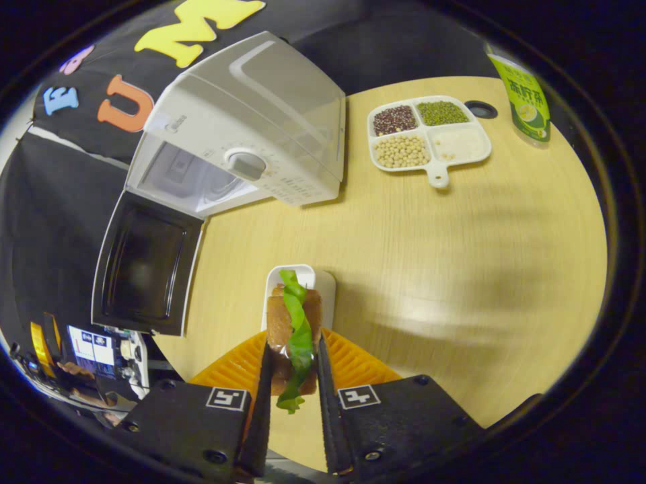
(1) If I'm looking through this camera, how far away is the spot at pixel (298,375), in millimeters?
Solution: ~99 millimetres
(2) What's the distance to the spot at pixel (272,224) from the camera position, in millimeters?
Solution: ~338 millimetres
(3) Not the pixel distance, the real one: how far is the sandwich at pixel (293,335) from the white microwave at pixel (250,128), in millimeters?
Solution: ~178 millimetres
